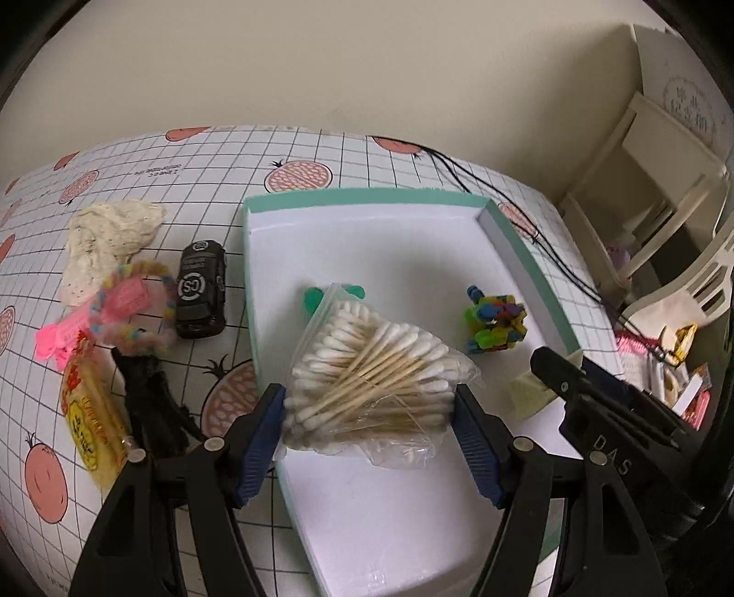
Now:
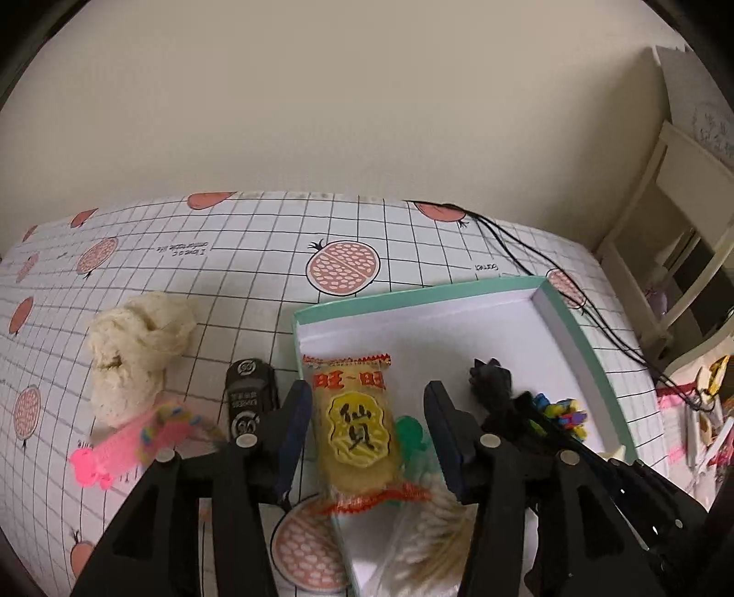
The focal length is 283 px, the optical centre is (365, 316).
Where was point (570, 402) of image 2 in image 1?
[506, 297]
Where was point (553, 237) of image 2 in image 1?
[510, 180]
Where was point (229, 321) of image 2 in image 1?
[191, 219]
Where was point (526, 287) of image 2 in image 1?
[471, 205]
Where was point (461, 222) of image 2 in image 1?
[416, 154]
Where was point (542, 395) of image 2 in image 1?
[474, 287]
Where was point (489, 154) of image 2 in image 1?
[449, 100]
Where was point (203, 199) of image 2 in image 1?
[180, 133]
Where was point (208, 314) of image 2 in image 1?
[174, 216]
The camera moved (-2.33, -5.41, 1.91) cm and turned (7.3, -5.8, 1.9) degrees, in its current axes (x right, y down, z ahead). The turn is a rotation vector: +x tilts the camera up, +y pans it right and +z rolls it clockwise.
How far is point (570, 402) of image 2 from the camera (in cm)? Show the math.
Match in image 1: (506, 297)
Lens distortion: too large to triangulate
Depth ≈ 14.9 cm
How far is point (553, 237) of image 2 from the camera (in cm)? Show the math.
Match in image 1: (510, 180)
Lens distortion: too large to triangulate
Depth ≈ 32.8 cm
